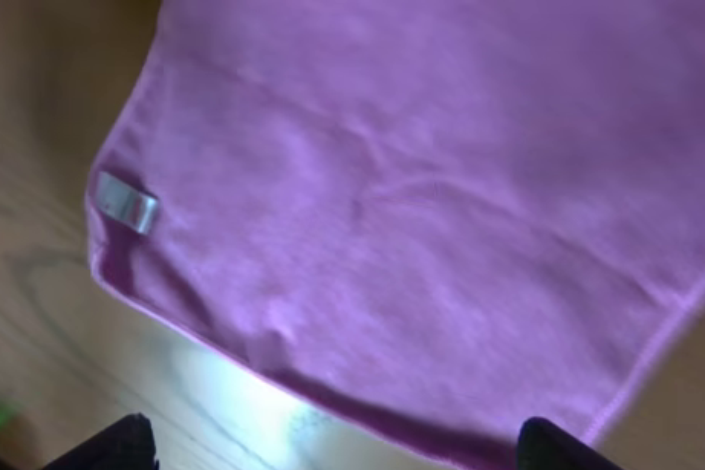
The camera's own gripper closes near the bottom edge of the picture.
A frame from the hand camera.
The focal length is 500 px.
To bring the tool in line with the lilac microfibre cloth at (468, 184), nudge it right.
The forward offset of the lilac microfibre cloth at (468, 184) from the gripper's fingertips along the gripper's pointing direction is 163 millimeters.
